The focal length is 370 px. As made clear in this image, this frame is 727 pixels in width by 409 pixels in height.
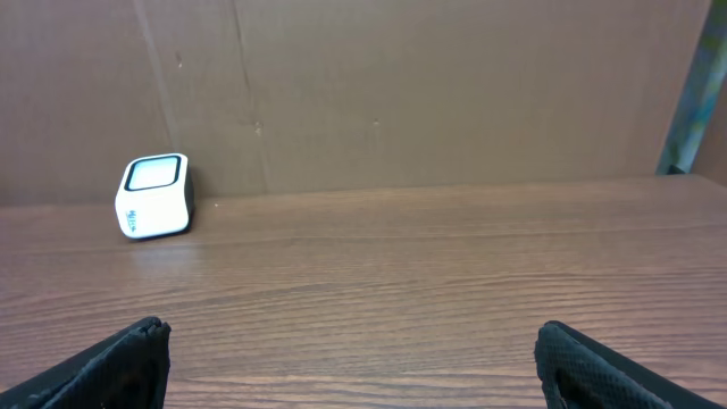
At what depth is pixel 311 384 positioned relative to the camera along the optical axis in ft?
0.968

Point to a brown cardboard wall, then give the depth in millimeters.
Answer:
(398, 91), 572 millimeters

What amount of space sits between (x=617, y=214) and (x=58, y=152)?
0.895 meters

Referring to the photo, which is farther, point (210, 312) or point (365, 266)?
point (365, 266)

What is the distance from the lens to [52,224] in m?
0.588

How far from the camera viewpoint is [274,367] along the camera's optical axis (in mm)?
312

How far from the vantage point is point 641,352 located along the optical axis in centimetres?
30.4

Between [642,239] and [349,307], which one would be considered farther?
[642,239]

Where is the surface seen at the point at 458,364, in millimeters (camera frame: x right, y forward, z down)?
(82, 305, 134)

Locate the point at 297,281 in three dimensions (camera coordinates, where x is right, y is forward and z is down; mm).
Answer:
(-71, 418, 89)

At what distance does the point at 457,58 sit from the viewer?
1.800 feet

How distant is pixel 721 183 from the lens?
0.581m

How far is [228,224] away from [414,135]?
322 mm

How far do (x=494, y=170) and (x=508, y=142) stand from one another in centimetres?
5.2

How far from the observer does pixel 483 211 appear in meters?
0.544

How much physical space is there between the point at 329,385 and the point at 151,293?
0.246m

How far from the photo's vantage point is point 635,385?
6.4cm

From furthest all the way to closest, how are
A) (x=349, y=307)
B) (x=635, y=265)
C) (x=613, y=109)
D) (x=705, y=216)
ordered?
(x=613, y=109) → (x=705, y=216) → (x=635, y=265) → (x=349, y=307)
